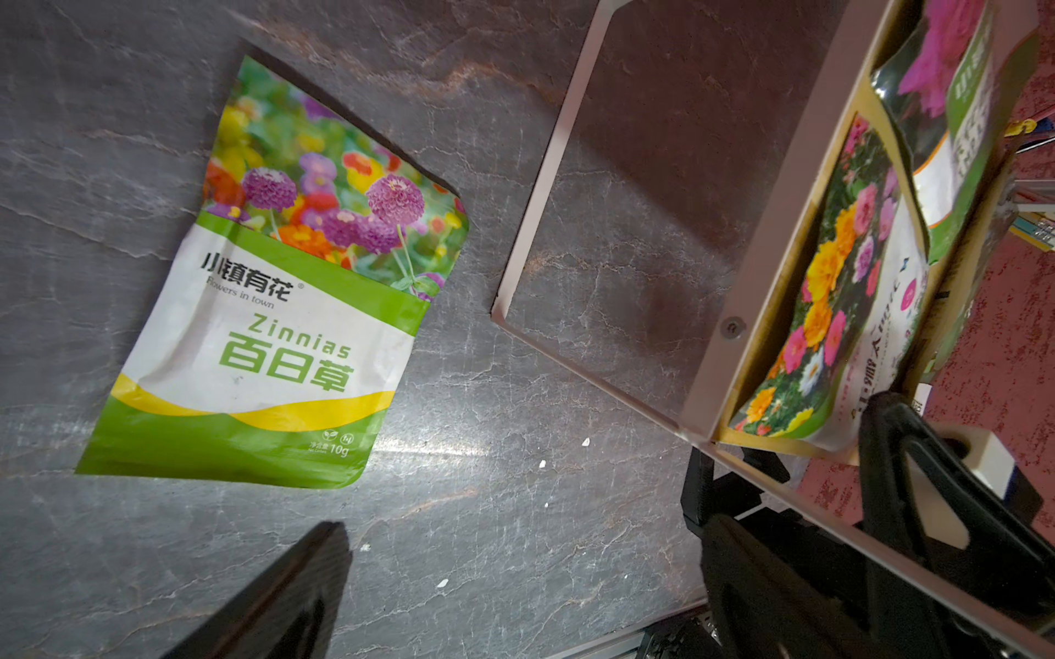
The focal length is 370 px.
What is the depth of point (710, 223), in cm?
34.9
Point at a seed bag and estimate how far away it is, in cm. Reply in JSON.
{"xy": [254, 390], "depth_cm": 18.6}
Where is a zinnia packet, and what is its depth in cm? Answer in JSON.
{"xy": [859, 294], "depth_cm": 14.7}
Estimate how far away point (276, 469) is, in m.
0.199
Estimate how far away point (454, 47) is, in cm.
19.8
